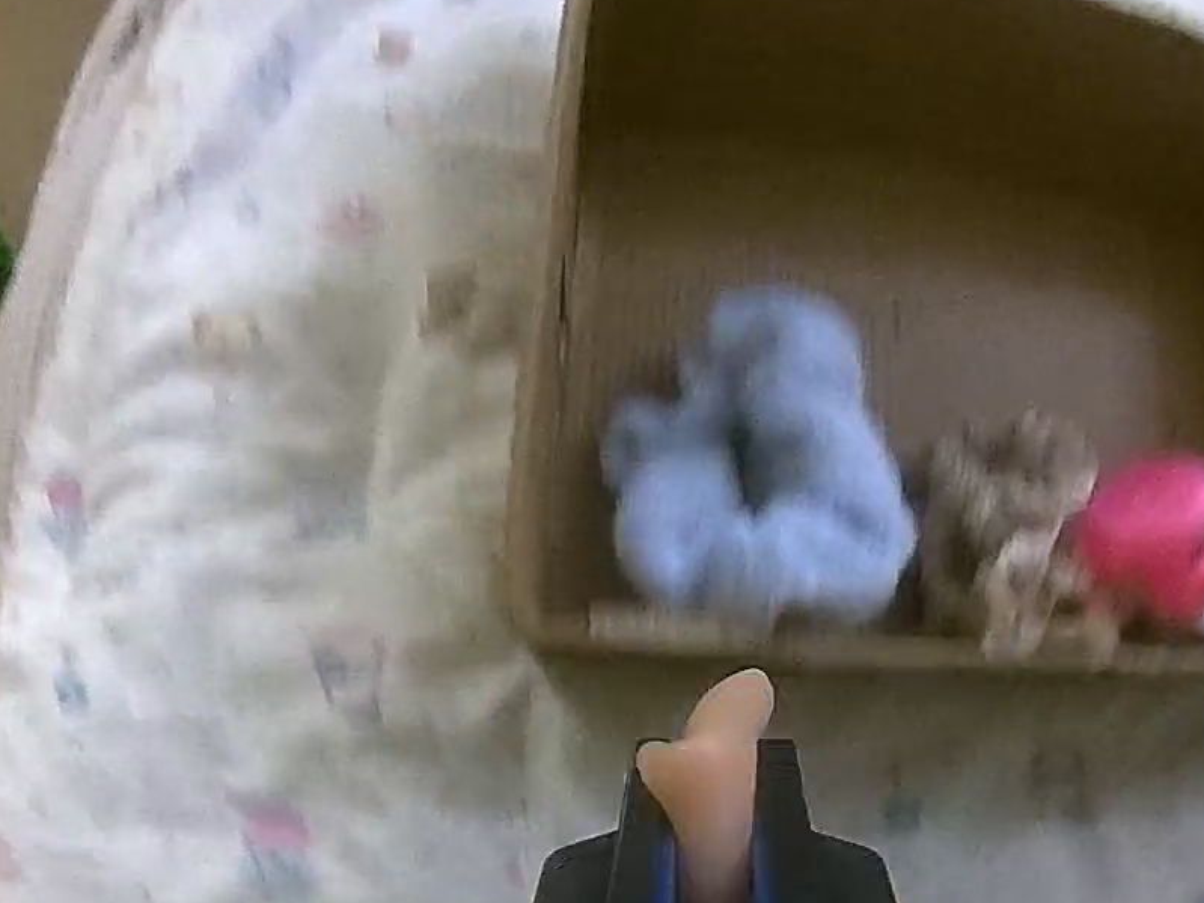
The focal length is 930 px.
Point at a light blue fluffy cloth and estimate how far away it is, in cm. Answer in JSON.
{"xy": [758, 492], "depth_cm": 24.3}
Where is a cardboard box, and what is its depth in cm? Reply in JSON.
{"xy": [1076, 205], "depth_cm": 32.1}
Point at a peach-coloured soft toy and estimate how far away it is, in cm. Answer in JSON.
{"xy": [699, 777], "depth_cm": 11.1}
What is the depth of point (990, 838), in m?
0.24
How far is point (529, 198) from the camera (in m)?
0.33
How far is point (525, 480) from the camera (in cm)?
17.0
